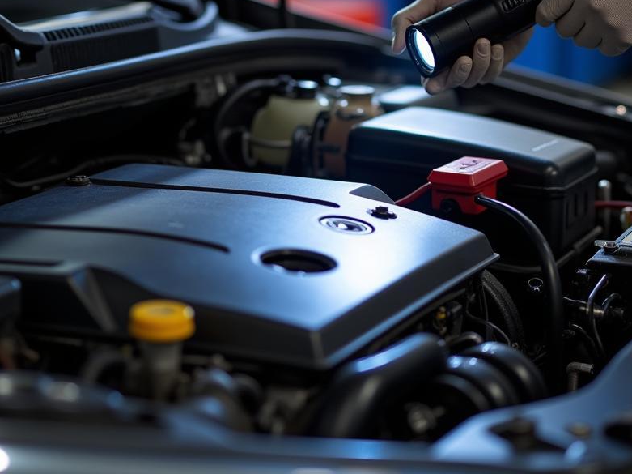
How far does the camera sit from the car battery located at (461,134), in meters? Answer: 1.77 m, roughly.
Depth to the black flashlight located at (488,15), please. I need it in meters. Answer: Around 1.74 m.
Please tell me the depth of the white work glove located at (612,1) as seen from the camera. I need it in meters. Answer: Approximately 1.74 m.
